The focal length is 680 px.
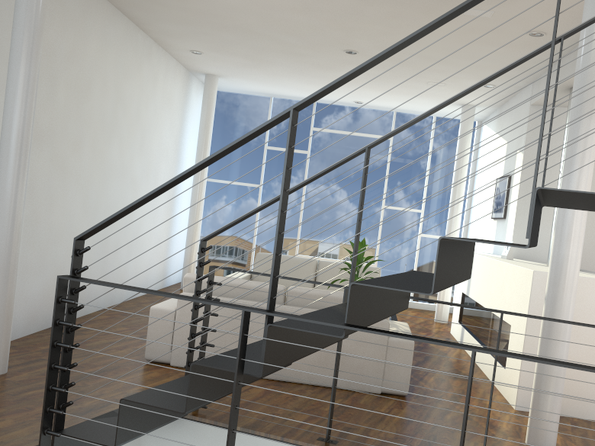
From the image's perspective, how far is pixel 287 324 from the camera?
2101 mm

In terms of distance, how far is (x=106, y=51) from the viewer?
5238 millimetres

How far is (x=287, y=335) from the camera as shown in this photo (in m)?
2.24

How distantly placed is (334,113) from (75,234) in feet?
14.0

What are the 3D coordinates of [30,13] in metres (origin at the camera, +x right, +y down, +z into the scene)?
(-1.33, -1.05, 3.48)

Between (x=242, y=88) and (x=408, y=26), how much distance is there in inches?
146

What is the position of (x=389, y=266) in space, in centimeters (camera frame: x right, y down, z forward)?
(116, 55, 843)

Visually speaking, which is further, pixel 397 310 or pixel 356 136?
pixel 356 136

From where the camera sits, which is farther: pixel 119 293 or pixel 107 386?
pixel 119 293

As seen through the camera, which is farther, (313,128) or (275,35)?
(313,128)

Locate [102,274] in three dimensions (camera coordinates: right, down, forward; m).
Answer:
(-1.61, 0.43, 5.70)

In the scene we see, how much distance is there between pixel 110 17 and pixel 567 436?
169 inches

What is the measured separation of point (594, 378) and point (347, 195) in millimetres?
4869

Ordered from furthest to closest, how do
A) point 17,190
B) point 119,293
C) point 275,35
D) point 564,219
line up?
point 119,293 > point 275,35 > point 17,190 > point 564,219

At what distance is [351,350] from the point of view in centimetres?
398

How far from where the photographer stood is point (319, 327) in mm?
2113

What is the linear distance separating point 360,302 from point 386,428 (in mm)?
1469

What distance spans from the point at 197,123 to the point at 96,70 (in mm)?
3064

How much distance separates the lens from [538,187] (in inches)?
71.0

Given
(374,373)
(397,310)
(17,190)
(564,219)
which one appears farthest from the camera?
(374,373)

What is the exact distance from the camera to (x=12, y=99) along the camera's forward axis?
3.49 meters

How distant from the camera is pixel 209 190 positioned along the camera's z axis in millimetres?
8631

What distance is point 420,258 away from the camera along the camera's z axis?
331 inches
